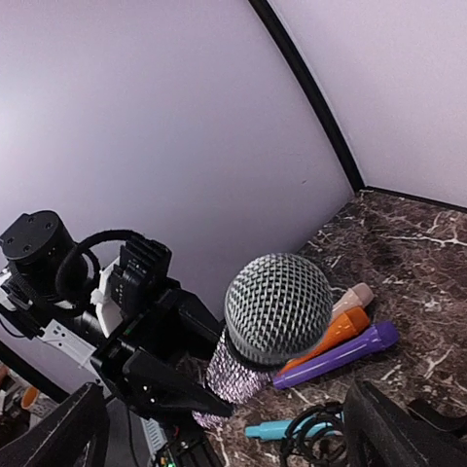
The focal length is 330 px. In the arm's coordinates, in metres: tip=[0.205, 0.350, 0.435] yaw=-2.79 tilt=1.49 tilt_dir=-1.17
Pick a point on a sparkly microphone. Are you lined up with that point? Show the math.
Sparkly microphone: pixel (278, 299)
Where the gripper would land if lowered vertically: below the picture
Error right in the picture: about 0.016 m
Error up in the picture: about 0.058 m
Picture right, in the arm's axes = (cos(yaw), sin(yaw)) = (cos(-2.79), sin(-2.79)) = (-0.939, -0.344)
Picture up, in the arm's axes = (-sin(yaw), cos(yaw)) = (0.344, -0.939)
Move = error right * picture right + error up * picture up = 0.016 * (-0.939, -0.344) + 0.058 * (0.344, -0.939) = (0.005, -0.060) m
New position = tip + move = (0.205, 0.350) + (0.005, -0.060) = (0.210, 0.290) m
Length of the move = sqrt(0.005^2 + (-0.060)^2) = 0.060 m
Lined up (within 0.02 m)? 0.060 >= 0.02, so no
